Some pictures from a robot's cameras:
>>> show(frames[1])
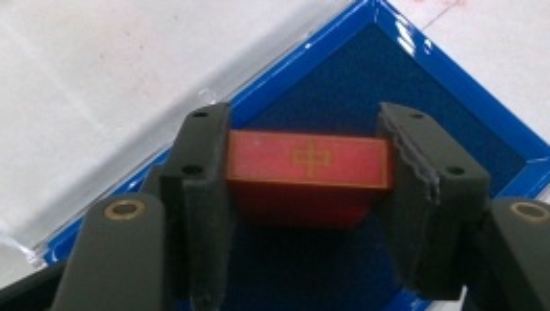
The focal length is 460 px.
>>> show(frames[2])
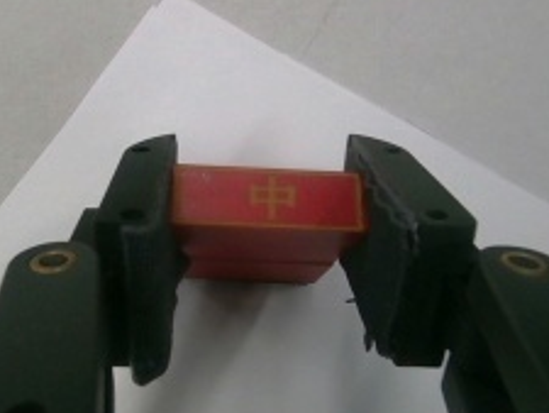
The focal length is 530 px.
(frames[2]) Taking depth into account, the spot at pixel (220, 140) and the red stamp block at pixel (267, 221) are 0.06 m apart.
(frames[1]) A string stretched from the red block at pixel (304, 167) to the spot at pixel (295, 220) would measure 0.03 m.
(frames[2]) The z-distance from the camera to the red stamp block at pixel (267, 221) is 0.08 m.
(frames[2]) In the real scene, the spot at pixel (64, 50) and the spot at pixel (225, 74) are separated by 0.04 m, point to point.
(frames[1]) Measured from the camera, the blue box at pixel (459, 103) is 0.14 m away.
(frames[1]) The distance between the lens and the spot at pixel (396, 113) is 0.11 m.
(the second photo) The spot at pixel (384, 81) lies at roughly 0.15 m from the camera.
